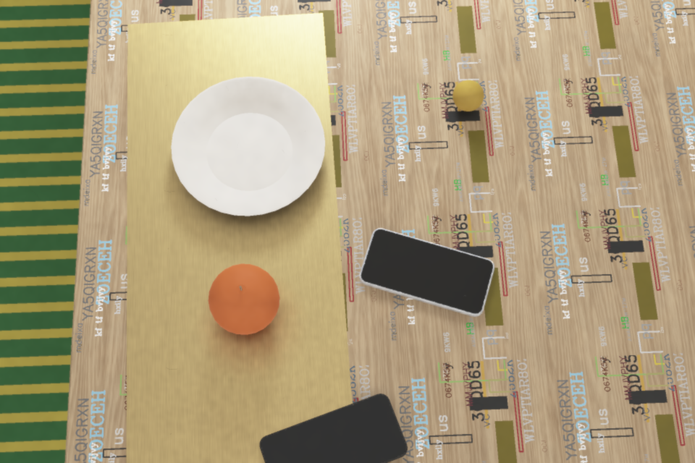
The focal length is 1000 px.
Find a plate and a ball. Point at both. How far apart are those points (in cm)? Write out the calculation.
Plate: at (247, 146), depth ≈ 126.9 cm
Ball: at (468, 95), depth ≈ 126.1 cm
Difference across the image ≈ 28.5 cm
Depth difference = 126.9 − 126.1 = 0.8 cm
Straight-line distance = √(difference across the image² + depth difference²) = √(28.5² + 0.8²) = 28.5 cm
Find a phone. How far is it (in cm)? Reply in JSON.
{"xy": [341, 436], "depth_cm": 113.9}
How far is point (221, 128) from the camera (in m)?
1.277
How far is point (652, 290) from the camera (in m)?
1.214
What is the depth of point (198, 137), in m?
1.267
